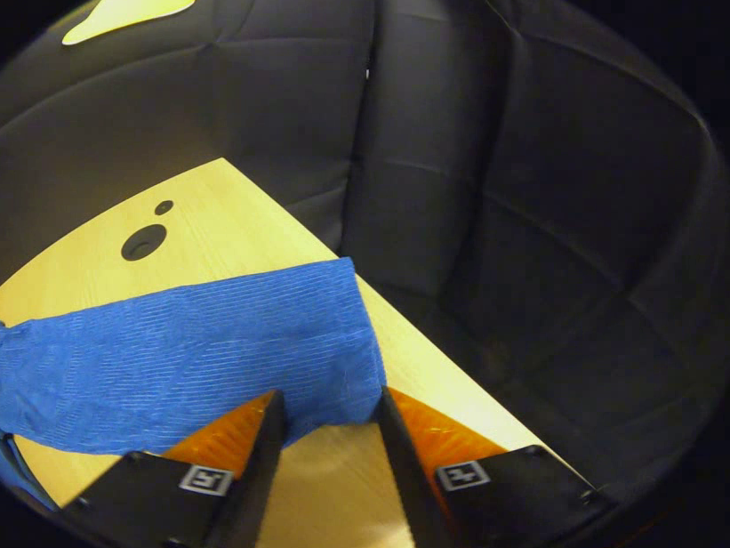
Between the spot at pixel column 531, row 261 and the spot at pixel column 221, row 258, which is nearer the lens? spot at pixel column 221, row 258
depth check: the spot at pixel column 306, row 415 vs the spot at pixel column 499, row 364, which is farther spot at pixel column 499, row 364
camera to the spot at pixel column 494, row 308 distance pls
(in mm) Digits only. 650
